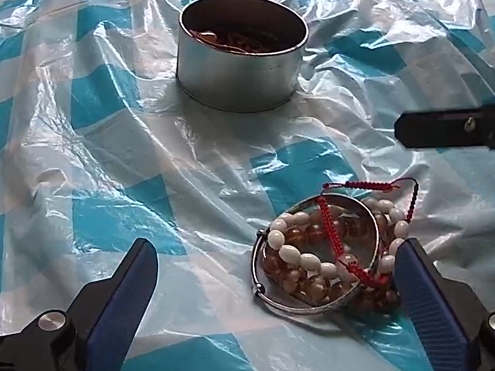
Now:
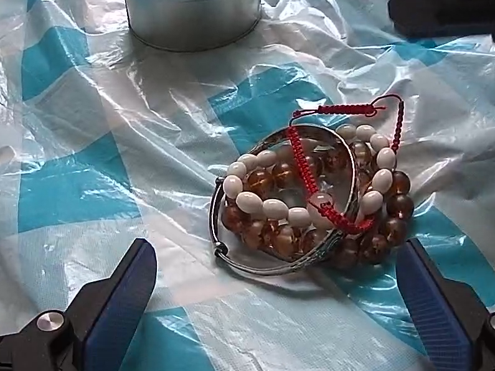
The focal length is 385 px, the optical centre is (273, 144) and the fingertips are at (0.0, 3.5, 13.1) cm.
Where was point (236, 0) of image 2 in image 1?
[280, 73]
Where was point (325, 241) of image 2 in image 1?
[351, 292]
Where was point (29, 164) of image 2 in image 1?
[79, 190]
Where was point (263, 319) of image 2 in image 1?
[298, 348]
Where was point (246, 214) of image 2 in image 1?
[285, 263]
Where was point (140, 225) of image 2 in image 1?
[187, 261]
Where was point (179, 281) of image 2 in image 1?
[225, 312]
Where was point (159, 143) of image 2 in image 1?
[205, 192]
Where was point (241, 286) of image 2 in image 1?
[277, 321]
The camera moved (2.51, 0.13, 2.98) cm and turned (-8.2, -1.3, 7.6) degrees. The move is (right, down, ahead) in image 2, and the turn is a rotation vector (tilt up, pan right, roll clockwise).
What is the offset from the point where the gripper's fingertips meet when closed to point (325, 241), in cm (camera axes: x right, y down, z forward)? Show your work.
Match in image 1: (351, 292)
Lens distortion: too large to triangulate
Depth by eye ≈ 13.1 cm
Right of the camera = (x - centre x) · depth / focal length = (325 - 273) · 13.1 / 385 = 1.8 cm
Down from the camera = (y - centre y) · depth / focal length = (241 - 144) · 13.1 / 385 = 3.3 cm
Offset = (right, down, depth) - fingertips = (1.8, 3.3, 13.1) - (0.0, 3.5, 13.1) = (1.8, -0.2, 0.0) cm
Between the fingers? yes
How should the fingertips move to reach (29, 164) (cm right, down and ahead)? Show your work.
Match in image 1: (79, 190)
Lens distortion: too large to triangulate
Depth by eye ≈ 17.0 cm
Right of the camera ≈ -12.6 cm
Down from the camera ≈ 1.0 cm
Offset = (right, down, depth) - fingertips = (-12.6, 1.0, 17.0) - (0.0, 3.5, 13.1) = (-12.6, -2.5, 3.9) cm
Between the fingers? no
